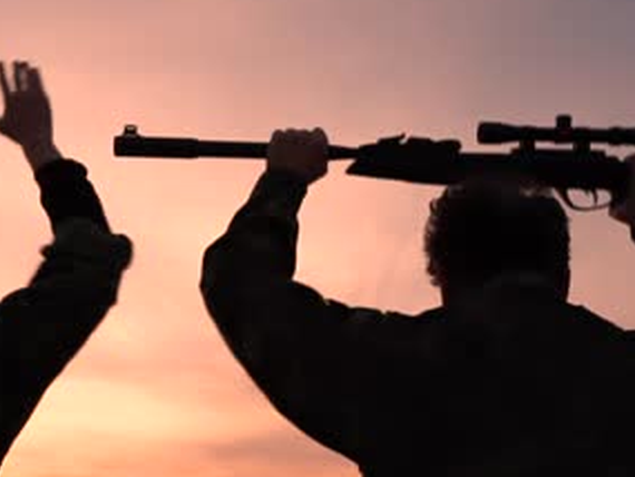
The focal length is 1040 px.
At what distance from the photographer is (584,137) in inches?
167

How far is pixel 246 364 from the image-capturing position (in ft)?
9.46

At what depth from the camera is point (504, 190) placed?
3.26 meters

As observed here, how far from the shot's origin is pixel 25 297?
2.92m

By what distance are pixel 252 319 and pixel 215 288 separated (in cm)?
17

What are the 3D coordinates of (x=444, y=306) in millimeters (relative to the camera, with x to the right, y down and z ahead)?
(352, 194, 3044)

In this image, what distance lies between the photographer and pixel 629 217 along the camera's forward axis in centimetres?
381

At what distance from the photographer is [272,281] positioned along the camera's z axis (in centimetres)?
294

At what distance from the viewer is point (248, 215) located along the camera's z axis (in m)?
3.13

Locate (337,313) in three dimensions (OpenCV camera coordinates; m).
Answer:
(0.05, 0.21, 2.91)

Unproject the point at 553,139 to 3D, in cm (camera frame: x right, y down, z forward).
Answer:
(91, -39, 427)

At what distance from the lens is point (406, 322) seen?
2.91 m

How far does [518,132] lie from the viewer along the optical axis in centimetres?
432

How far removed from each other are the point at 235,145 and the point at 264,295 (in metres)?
1.40
